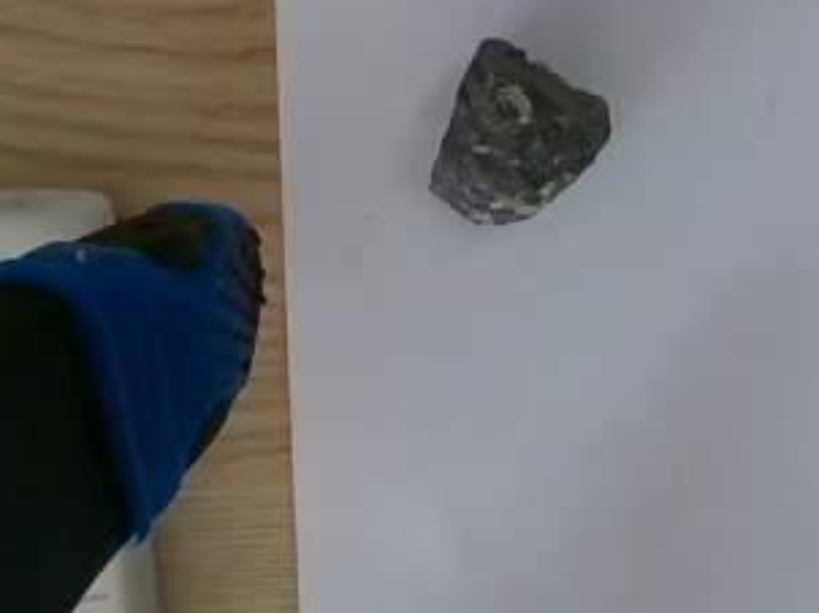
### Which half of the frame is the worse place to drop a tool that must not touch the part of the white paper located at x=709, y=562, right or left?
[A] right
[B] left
[A]

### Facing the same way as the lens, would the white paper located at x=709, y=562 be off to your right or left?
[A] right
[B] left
[A]

